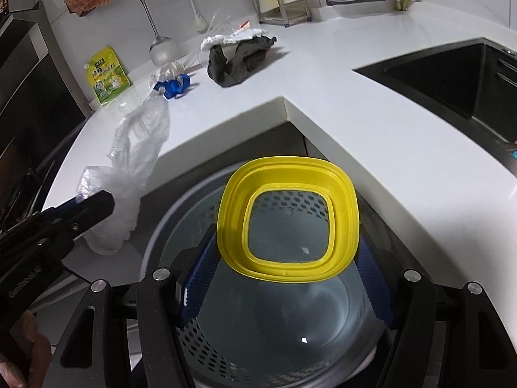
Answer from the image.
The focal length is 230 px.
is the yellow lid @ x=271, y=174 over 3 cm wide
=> yes
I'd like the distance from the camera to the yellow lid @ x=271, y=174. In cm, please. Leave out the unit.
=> 13.7
